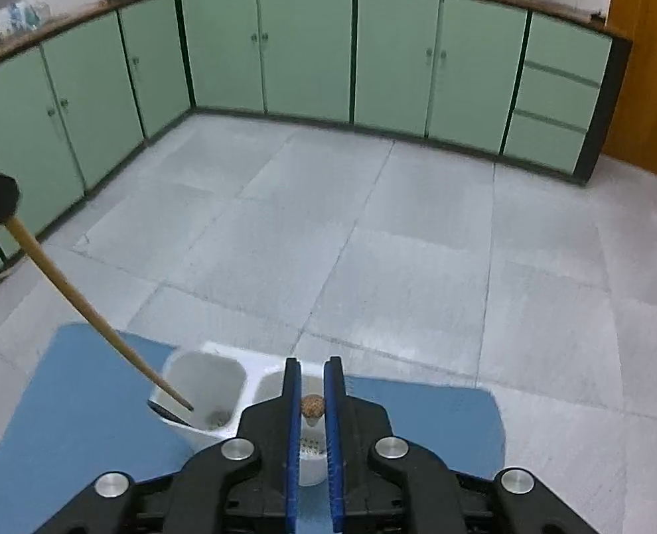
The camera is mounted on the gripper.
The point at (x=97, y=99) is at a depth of 1.45 meters.
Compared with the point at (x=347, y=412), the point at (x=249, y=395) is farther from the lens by 0.21 meters.
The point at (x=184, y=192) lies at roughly 1.61 meters from the camera.
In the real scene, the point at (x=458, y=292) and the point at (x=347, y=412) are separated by 1.21 meters, point to point.
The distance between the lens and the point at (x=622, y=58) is 1.20 meters.
